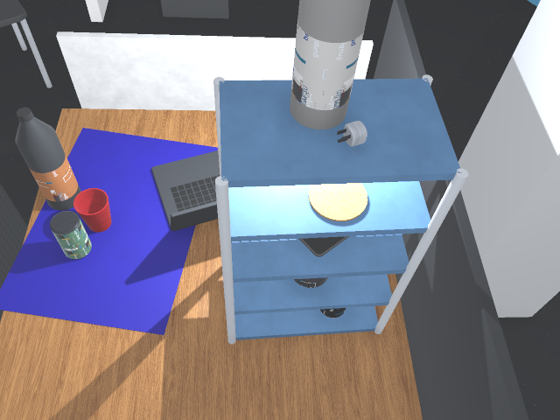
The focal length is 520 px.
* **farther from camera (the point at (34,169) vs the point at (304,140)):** The point at (34,169)
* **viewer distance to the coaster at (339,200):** 0.87 meters
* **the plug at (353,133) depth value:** 0.73 meters
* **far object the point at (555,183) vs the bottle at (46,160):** The point at (555,183)
